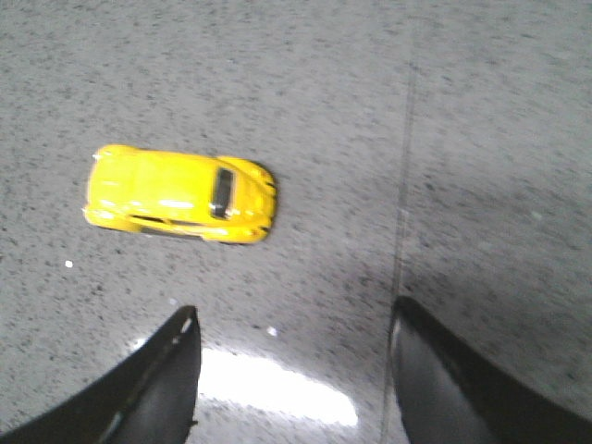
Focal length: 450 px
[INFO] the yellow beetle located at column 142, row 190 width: 4.4 cm
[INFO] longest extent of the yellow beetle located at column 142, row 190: 10.3 cm
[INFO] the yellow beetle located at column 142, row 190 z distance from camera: 23.9 cm
